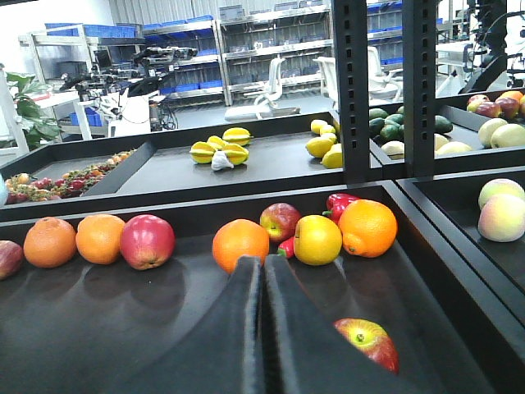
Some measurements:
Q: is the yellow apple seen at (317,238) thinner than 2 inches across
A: No
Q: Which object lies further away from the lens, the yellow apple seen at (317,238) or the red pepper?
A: In terms of distance to the camera, between the yellow apple seen at (317,238) and the red pepper the larger belongs to the red pepper.
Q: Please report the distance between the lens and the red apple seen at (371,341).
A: Measured from the camera, the red apple seen at (371,341) is 15.4 inches away.
